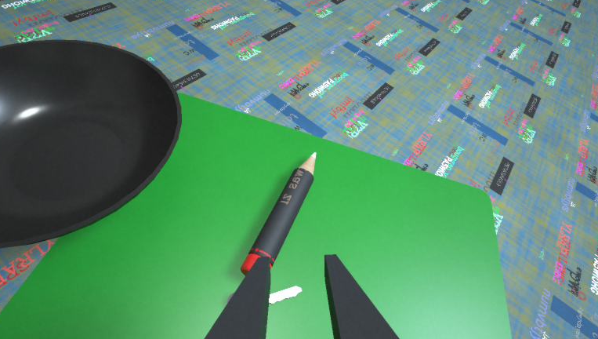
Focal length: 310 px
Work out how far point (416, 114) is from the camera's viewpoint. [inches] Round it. 14
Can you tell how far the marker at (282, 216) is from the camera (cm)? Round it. 22
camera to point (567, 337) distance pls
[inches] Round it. 9
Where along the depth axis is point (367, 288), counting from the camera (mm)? 226
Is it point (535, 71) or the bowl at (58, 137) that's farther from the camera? point (535, 71)
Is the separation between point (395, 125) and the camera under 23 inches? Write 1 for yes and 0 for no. 1
